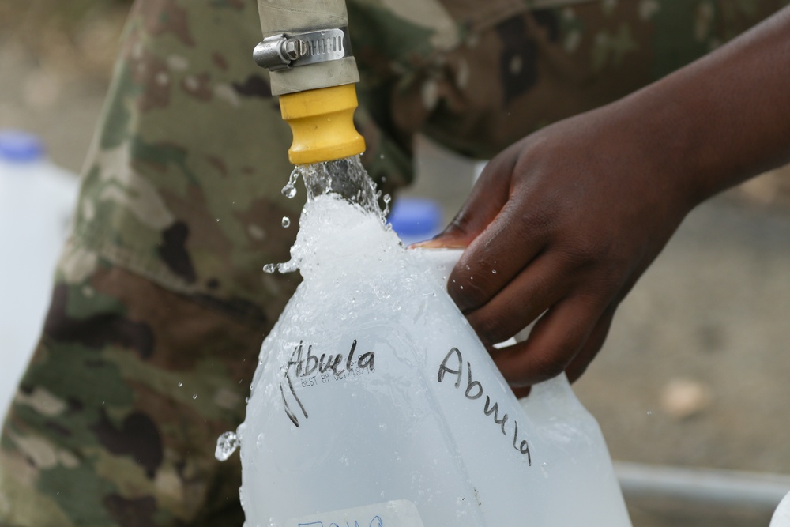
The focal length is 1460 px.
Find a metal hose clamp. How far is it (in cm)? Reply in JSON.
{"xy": [302, 49], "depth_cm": 74.2}
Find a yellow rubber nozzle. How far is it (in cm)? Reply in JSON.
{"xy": [322, 124], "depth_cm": 75.4}
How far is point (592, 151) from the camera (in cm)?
80.4
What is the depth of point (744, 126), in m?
0.812
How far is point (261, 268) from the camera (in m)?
1.064
